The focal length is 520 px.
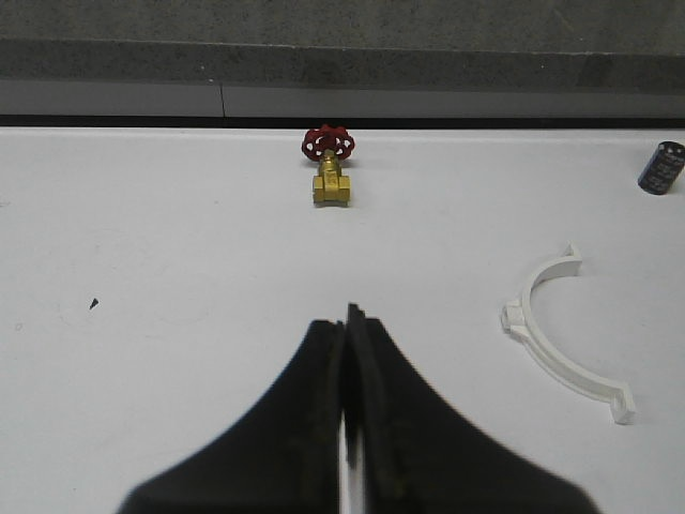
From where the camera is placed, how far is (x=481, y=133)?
0.581m

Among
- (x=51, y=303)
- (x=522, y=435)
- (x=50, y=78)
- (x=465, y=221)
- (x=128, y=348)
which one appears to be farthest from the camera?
(x=50, y=78)

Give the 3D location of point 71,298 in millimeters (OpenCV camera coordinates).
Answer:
(-210, 50, 408)

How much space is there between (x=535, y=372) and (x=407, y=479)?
0.354m

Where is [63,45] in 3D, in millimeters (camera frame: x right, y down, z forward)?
(-260, -174, 492)

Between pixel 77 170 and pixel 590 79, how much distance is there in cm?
53.1

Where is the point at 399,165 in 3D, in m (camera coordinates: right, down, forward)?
(0.058, -0.070, 0.540)

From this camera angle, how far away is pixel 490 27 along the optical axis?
1.790ft

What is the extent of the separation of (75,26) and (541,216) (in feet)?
1.564

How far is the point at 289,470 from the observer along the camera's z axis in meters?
0.062

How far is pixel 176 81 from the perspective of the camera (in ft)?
1.746

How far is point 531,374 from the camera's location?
1.243 feet

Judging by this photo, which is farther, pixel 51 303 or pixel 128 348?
pixel 51 303

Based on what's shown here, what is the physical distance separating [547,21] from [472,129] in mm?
131

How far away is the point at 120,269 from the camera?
430 mm

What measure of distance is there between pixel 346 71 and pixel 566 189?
24.8cm

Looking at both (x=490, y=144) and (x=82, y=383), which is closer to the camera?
(x=82, y=383)

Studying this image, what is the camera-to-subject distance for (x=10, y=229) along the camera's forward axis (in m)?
0.456

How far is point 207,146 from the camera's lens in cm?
55.0

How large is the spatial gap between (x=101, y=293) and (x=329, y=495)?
399mm

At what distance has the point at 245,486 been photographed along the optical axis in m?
0.058

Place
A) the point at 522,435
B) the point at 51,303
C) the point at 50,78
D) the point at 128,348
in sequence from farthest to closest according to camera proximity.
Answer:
the point at 50,78
the point at 51,303
the point at 128,348
the point at 522,435

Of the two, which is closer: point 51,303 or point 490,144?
point 51,303
